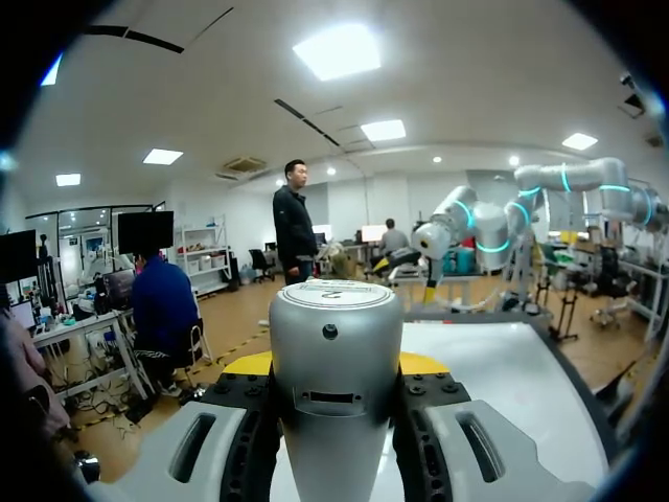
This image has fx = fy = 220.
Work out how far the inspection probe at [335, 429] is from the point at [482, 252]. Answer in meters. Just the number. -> 0.6
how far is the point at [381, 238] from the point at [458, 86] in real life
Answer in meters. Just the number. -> 3.2
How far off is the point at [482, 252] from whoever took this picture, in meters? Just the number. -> 0.5
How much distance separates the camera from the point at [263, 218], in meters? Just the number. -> 5.6
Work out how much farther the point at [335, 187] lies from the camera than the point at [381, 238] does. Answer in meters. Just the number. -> 0.9
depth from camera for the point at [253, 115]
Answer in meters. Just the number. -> 2.1
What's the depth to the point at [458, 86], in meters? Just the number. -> 1.6
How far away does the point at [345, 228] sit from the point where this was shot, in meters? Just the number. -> 5.3
